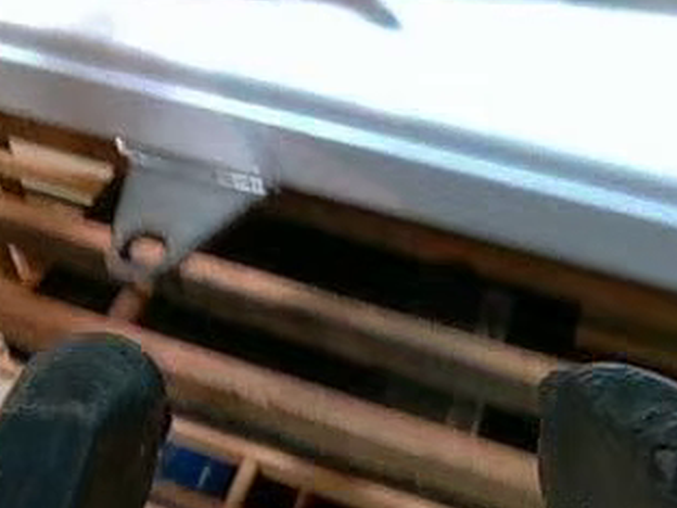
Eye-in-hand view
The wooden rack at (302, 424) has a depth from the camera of 20.6 cm.
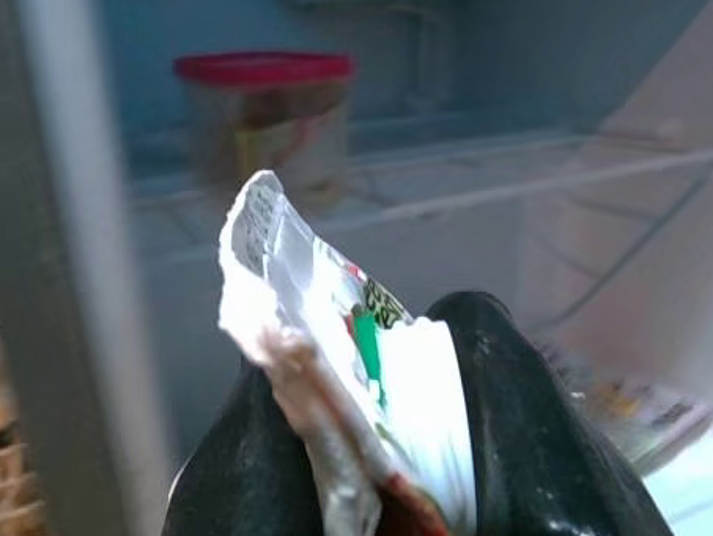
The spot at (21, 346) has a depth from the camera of 15.4 cm.
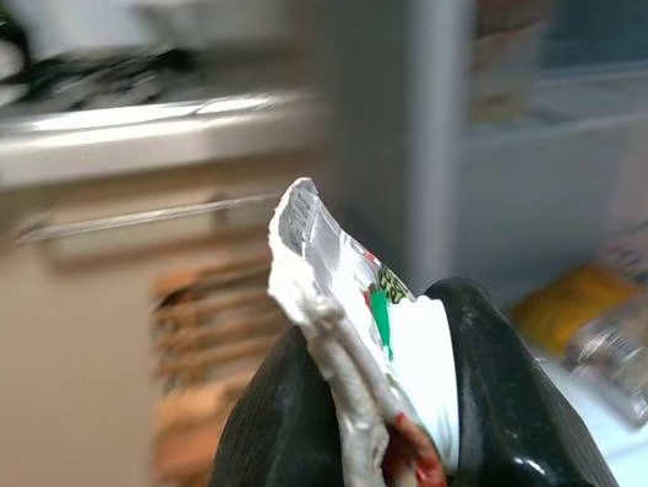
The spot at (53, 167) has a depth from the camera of 48.1 cm.
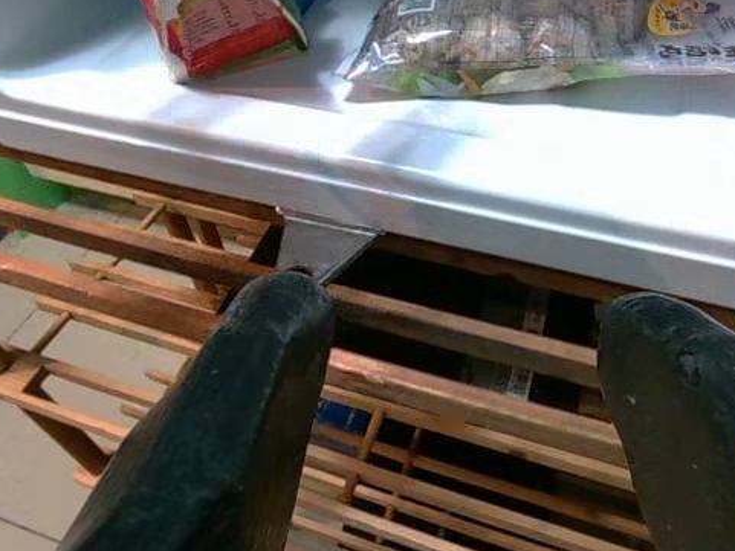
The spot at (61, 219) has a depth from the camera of 29.9 cm.
